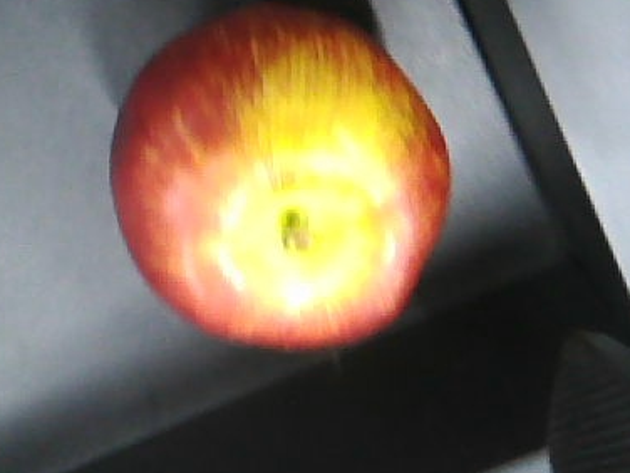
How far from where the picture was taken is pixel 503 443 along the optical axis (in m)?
0.218

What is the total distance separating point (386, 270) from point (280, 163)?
32mm

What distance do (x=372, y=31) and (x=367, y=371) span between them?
0.333 feet

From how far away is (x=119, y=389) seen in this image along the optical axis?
0.888ft

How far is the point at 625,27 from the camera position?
0.541 feet

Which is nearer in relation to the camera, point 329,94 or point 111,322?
point 329,94

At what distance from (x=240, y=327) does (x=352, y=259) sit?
0.029 metres

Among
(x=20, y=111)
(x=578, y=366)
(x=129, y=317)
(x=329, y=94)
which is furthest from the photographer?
(x=129, y=317)

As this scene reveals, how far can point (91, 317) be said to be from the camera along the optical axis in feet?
0.853

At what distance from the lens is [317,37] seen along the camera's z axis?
0.566ft

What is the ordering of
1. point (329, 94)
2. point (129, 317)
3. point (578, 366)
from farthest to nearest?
point (129, 317)
point (329, 94)
point (578, 366)

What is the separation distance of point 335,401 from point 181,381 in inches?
2.03

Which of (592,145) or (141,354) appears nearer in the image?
(592,145)

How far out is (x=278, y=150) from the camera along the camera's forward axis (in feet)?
0.534

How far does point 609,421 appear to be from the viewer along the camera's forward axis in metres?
0.107

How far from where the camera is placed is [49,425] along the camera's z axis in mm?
277

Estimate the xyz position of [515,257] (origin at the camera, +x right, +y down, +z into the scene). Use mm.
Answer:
(60, 6, 257)

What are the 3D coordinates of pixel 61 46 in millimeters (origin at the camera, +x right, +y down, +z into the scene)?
(-69, -51, 221)

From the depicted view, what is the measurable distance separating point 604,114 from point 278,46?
6.8cm

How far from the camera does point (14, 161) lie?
9.28 inches

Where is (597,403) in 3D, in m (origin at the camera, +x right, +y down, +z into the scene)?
(0.035, 0.021, 0.109)

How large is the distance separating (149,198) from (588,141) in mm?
91

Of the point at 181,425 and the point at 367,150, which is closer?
the point at 367,150
